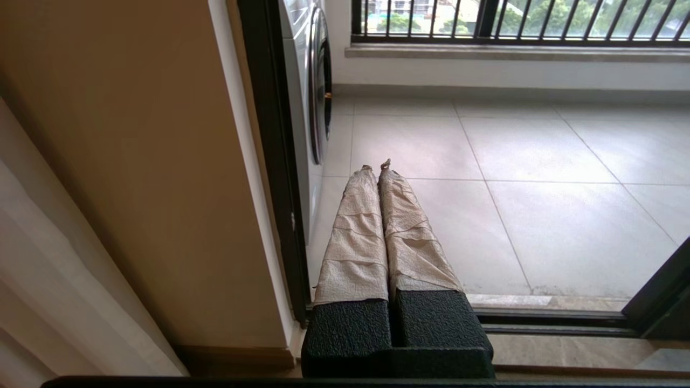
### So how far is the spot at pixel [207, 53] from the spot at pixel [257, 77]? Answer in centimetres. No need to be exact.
11 cm

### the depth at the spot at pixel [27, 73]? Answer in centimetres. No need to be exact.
47 cm

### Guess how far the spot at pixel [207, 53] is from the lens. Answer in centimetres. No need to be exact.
43 cm

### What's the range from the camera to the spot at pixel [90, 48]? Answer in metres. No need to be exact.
0.44 m

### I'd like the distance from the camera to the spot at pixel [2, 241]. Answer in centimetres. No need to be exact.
49 cm

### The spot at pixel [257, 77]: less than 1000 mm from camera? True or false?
true

